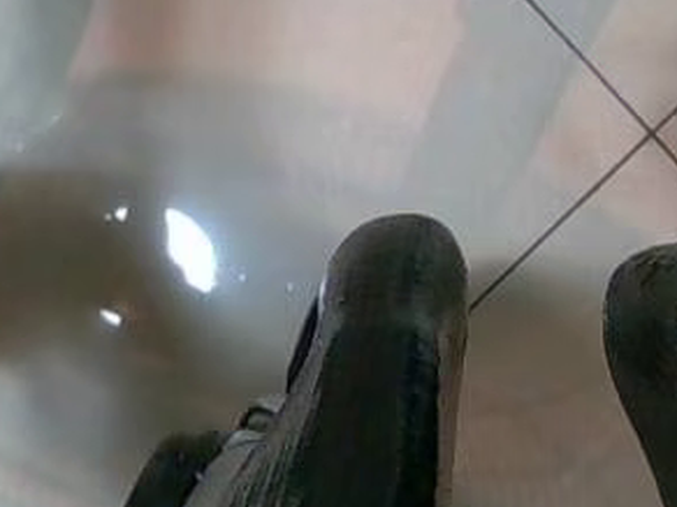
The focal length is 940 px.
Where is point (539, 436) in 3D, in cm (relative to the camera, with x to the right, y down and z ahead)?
(14.0, 12.8, 64.8)

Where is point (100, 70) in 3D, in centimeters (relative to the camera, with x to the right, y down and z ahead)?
(-15.4, -12.2, 64.4)

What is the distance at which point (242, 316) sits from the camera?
653mm

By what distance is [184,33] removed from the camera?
2.094ft

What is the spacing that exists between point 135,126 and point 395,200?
17.8 cm

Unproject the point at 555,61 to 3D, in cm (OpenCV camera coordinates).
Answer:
(14.7, -13.0, 61.8)

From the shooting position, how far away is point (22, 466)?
26.29 inches

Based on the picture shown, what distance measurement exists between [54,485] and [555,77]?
435mm

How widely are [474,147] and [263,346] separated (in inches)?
7.76

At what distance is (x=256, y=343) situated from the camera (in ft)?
2.148

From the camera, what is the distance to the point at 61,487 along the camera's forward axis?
26.36 inches

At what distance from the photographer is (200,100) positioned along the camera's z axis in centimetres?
64.0

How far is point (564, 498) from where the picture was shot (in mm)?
649

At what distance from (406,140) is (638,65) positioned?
0.165m

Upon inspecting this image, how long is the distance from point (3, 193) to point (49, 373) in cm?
12.4

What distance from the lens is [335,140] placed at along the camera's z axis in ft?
2.084

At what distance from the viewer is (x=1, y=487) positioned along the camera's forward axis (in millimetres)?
671

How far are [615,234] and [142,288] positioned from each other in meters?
0.321
